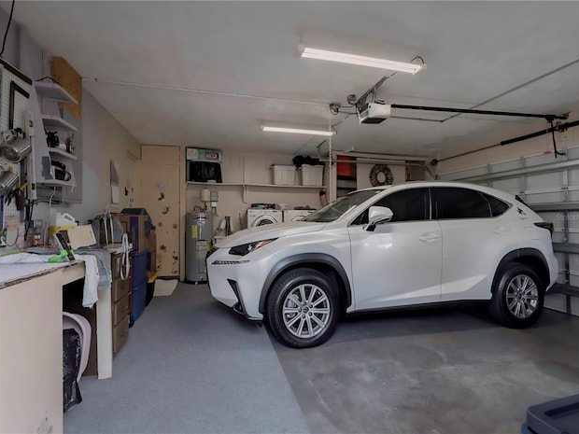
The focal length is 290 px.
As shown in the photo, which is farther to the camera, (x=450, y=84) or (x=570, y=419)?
(x=450, y=84)

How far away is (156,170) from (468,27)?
5544 mm

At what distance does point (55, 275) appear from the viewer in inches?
56.8

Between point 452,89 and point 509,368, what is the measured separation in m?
2.93

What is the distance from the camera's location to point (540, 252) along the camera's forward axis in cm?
322

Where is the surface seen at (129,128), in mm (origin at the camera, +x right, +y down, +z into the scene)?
(-2646, -1467, 4793)

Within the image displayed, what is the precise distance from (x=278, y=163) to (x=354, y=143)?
5.94ft

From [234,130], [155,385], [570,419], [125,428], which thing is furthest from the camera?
[234,130]

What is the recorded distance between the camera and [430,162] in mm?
6759

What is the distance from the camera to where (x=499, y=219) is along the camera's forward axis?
10.4 feet

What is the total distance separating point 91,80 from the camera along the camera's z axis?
3120 millimetres

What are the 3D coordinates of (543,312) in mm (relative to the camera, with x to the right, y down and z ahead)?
(3570, 1335, 4002)

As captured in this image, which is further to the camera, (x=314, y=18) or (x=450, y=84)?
(x=450, y=84)

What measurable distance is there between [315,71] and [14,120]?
8.37ft

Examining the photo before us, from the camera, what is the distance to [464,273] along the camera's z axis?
9.92ft

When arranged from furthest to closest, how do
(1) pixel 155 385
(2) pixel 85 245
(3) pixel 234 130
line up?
1. (3) pixel 234 130
2. (2) pixel 85 245
3. (1) pixel 155 385

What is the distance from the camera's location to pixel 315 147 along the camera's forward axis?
5.99 metres

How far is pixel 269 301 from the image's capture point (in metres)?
2.62

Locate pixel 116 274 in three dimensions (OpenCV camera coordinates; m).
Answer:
(-1.46, 0.49, 2.45)

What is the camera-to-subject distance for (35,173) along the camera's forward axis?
226 centimetres

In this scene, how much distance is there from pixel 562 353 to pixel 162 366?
3557 millimetres

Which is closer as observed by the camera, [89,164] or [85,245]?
[85,245]

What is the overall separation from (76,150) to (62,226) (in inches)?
39.5
